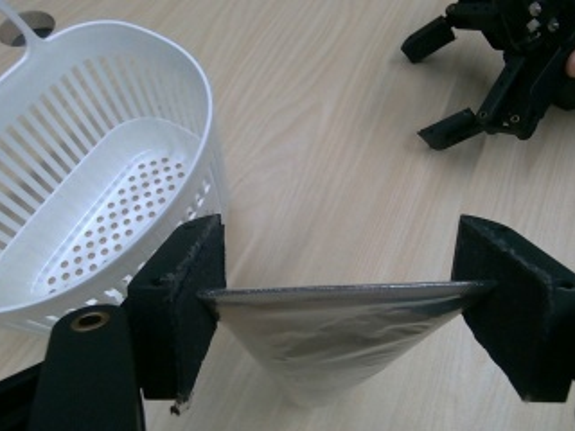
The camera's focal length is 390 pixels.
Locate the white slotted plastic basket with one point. x=60, y=189
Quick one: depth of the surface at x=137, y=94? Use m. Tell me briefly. The scene depth at the surface at x=137, y=94 is 0.250 meters.
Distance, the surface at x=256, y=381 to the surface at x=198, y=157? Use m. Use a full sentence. The 3D distance between the surface at x=256, y=381 and the surface at x=198, y=157 comes to 0.132 meters.
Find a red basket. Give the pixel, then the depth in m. This image doesn't seem to have a red basket in it.
